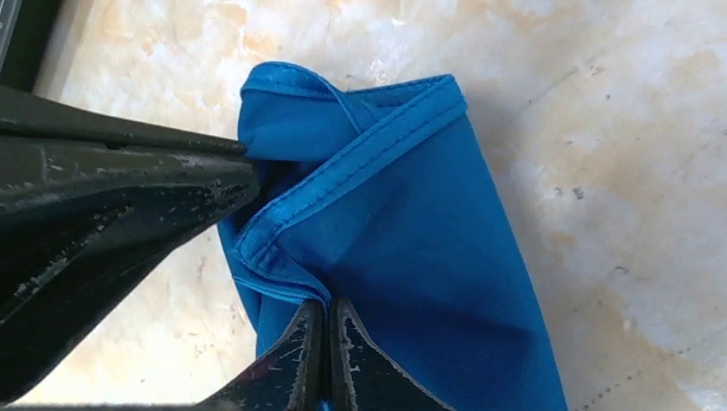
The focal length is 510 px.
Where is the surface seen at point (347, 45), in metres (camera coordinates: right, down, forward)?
(-0.005, -0.051, 0.168)

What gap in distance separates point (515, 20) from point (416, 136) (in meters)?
0.050

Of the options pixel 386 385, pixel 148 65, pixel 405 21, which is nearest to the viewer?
pixel 386 385

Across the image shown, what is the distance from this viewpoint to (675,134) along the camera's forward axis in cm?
12.8

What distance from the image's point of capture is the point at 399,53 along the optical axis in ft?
0.526

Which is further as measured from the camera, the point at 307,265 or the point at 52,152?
the point at 307,265

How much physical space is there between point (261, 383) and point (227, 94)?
0.132 metres

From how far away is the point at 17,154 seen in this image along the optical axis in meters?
0.082

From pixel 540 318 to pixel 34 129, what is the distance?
12.1 centimetres

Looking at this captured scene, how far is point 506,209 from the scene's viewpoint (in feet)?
0.476

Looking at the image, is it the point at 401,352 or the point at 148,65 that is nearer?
the point at 401,352

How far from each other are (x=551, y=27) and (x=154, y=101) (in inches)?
5.90

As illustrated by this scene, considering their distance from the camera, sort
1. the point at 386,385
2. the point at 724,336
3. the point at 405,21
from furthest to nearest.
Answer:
the point at 405,21, the point at 724,336, the point at 386,385

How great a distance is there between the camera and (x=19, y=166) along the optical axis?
3.18 inches

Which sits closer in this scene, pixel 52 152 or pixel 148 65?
pixel 52 152

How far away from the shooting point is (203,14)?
0.195 metres

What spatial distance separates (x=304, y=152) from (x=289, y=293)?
38 millimetres

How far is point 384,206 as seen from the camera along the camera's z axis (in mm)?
131

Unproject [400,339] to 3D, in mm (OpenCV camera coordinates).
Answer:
(10, 36, 137)

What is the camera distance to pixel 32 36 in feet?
0.744

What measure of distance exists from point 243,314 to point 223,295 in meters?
0.012

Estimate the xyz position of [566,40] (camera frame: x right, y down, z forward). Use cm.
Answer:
(5.3, -4.3, 13.9)

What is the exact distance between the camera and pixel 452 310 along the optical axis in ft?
0.436
